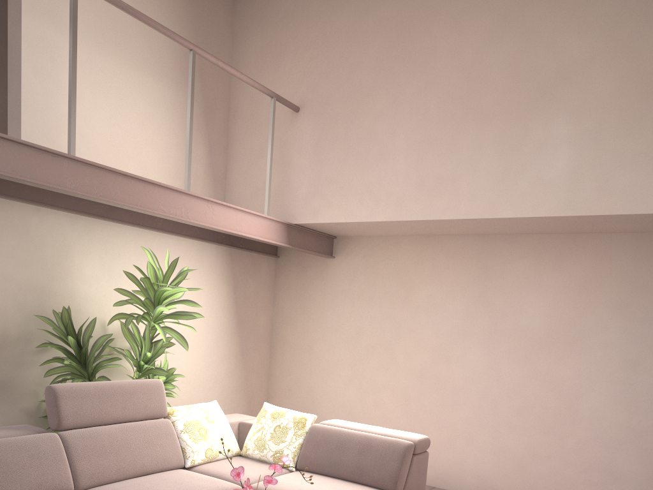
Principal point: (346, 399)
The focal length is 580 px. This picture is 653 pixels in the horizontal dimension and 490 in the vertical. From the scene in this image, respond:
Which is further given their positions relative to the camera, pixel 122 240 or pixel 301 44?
pixel 301 44

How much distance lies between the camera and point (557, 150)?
3875 millimetres

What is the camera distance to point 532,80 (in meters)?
3.93

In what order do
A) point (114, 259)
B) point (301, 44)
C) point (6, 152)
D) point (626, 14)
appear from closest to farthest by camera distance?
point (6, 152)
point (626, 14)
point (114, 259)
point (301, 44)

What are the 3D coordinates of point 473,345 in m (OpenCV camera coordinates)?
(1.10, -0.47, 4.98)

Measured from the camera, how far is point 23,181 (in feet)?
10.2

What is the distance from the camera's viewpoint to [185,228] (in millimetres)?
4952

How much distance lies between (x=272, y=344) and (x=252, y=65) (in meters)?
2.60

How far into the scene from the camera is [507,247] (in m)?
4.77

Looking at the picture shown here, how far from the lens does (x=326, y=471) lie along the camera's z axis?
3.86m

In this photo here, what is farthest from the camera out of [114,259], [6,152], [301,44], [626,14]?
[301,44]

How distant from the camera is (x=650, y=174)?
3598 millimetres

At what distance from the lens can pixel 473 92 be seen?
4144 mm

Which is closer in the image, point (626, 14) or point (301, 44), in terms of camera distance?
point (626, 14)

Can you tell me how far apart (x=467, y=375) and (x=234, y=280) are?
239 centimetres

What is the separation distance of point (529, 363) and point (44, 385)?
3701 millimetres

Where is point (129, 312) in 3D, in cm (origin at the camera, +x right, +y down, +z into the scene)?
(-173, -69, 461)

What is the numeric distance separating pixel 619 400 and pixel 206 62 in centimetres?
447

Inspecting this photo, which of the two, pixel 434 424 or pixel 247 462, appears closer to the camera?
pixel 247 462

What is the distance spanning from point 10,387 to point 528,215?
12.2ft

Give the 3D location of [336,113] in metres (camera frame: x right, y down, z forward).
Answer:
(-0.08, -2.35, 4.75)

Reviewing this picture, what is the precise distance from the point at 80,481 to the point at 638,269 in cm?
404

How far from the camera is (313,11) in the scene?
4797mm
